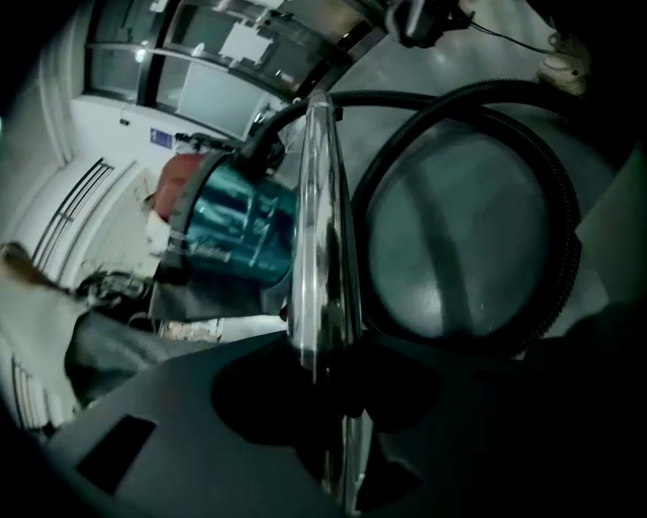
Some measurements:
How far does the spot at pixel 260,288 lie from the point of view of this shot? [cm] -> 40.8 cm.
The spot at pixel 393,295 and the spot at pixel 256,233: which is further from the camera? -> The spot at pixel 256,233.
Distance from camera: which is greater, the spot at pixel 431,151 or the spot at pixel 258,123? -> The spot at pixel 258,123.
Depth reading at the spot at pixel 425,188? [cm] -> 21.7 cm.
